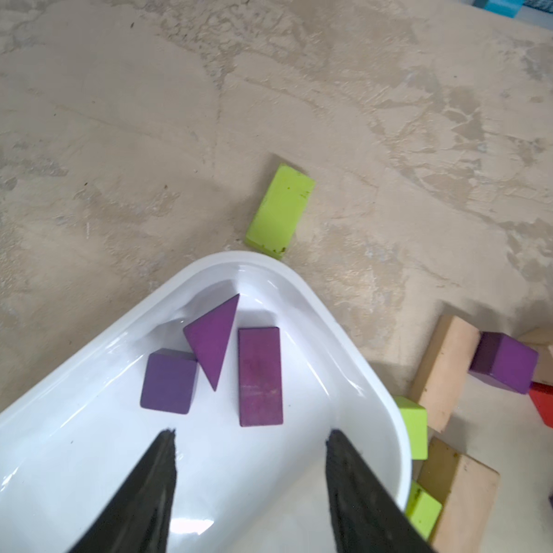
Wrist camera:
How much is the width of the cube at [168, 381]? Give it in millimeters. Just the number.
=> 29
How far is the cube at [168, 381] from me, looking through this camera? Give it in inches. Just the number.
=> 7.2
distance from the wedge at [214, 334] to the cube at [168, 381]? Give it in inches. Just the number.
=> 1.4
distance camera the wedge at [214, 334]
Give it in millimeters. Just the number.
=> 188
